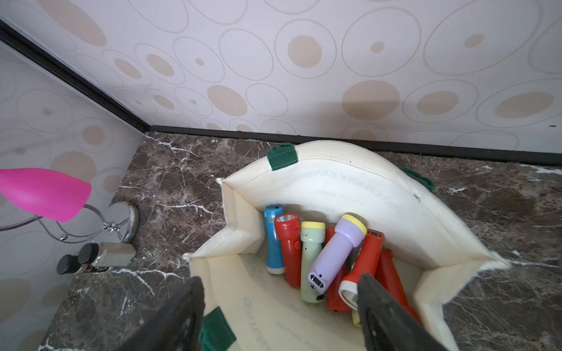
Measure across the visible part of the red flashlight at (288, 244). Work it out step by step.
Real span ≈ 12.5 cm
Edge pixels: (286, 214), (293, 287)
Span in pixels = √((293 − 286)² + (287 − 214)²) = 73 px
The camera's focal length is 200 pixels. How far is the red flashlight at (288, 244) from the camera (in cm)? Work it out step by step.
Distance from the camera = focal length × real span / span in pixels = 200 × 12.5 / 73 = 34.2 cm
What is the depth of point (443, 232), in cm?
19.6
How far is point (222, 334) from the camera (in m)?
0.207
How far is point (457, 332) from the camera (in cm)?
30.6
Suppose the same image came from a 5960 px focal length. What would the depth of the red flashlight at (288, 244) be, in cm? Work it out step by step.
Distance from the camera = focal length × real span / span in pixels = 5960 × 12.5 / 73 = 1020.5 cm
